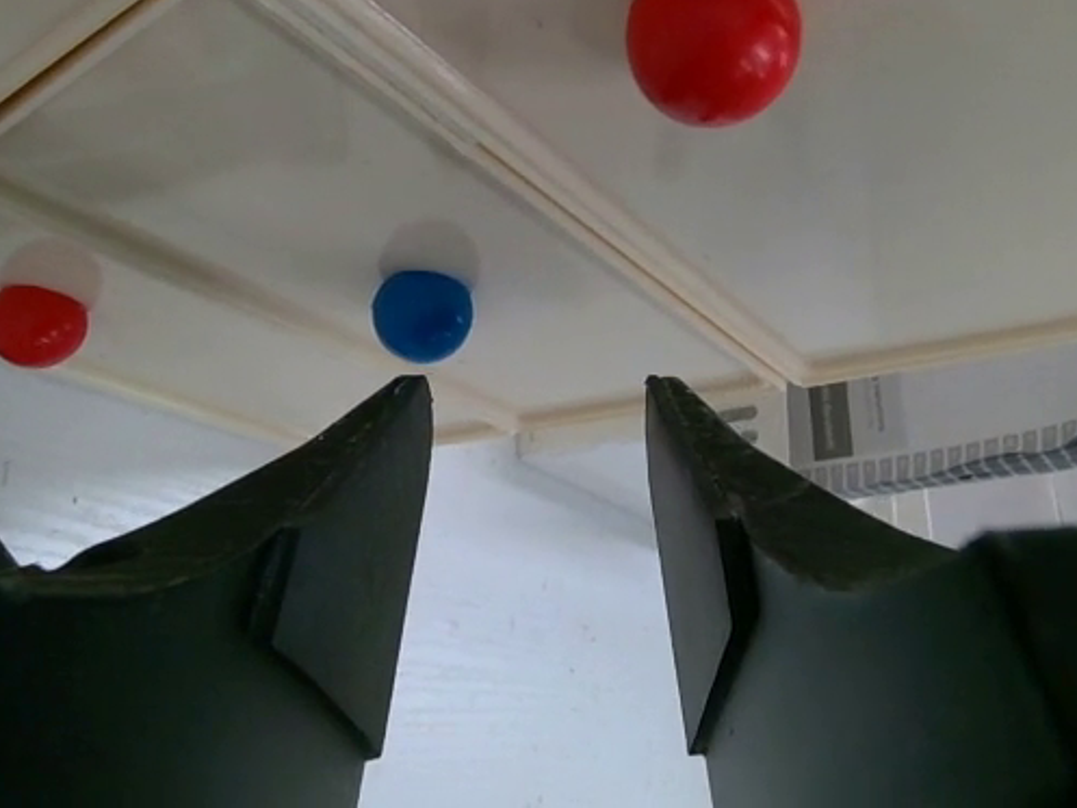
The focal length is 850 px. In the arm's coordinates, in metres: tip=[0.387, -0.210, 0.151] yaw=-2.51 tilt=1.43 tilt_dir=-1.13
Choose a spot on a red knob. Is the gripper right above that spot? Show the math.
Red knob: at (716, 16)
Where the gripper would land: (111, 494)
Gap right in the picture ~ -0.050 m (measured parallel to the ground, though from here the point appears right of the landing spot)
Gap up in the picture ~ 0.015 m
Picture right, in the arm's axes = (cos(yaw), sin(yaw)) = (cos(-2.51), sin(-2.51)) = (-0.807, -0.590)
Picture up, in the arm's axes = (-sin(yaw), cos(yaw)) = (0.590, -0.807)
Move = gap right * picture right + gap up * picture up = -0.050 * (-0.807, -0.590) + 0.015 * (0.590, -0.807) = (0.049, 0.017) m
Goal = tip + move = (0.387, -0.210) + (0.049, 0.017) = (0.436, -0.193) m
Distance to move = sqrt(0.049**2 + 0.017**2) = 0.052 m
Lined up (within 0.02 m)? 0.052 >= 0.02, so no
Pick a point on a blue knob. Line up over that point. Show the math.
Blue knob: at (421, 308)
Where the gripper would land: (111, 494)
Gap right in the picture ~ -0.011 m (measured parallel to the ground, though from here the point appears right of the landing spot)
Gap up in the picture ~ 0.017 m
Picture right, in the arm's axes = (cos(yaw), sin(yaw)) = (cos(-2.51), sin(-2.51)) = (-0.807, -0.590)
Picture up, in the arm's axes = (-sin(yaw), cos(yaw)) = (0.590, -0.807)
Move = gap right * picture right + gap up * picture up = -0.011 * (-0.807, -0.590) + 0.017 * (0.590, -0.807) = (0.019, -0.007) m
Goal = tip + move = (0.387, -0.210) + (0.019, -0.007) = (0.406, -0.217) m
Distance to move = sqrt(0.019**2 + (-0.007)**2) = 0.02025 m
Already lined up (within 0.02 m)? 0.02025 >= 0.02, so no
